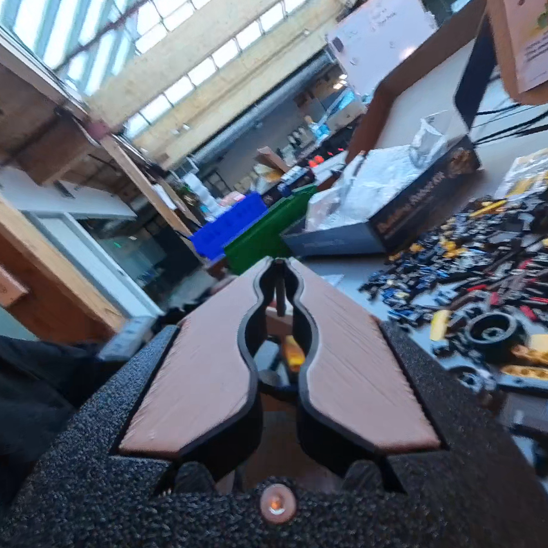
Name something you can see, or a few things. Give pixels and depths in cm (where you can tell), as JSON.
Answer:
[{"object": "kit box", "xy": [398, 224], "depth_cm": 46.2}, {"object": "thin black pin", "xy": [279, 294]}]

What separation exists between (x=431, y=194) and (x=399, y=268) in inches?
6.29

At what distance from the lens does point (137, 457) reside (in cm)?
6.1

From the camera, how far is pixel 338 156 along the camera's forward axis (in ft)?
4.844

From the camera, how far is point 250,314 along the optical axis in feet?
0.326

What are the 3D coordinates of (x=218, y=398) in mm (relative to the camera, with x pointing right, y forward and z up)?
(-12, 72, -28)

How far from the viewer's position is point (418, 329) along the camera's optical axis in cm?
29.6

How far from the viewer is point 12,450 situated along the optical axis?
0.307m

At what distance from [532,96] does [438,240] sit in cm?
22.1

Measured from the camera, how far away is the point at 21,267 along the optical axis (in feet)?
3.227

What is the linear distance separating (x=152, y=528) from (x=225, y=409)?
0.025 metres

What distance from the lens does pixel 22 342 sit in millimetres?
471

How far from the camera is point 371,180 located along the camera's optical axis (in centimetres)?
57.9

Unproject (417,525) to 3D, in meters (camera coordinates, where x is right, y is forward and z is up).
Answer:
(0.022, 0.046, -0.038)

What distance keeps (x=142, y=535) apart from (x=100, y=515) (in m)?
0.011
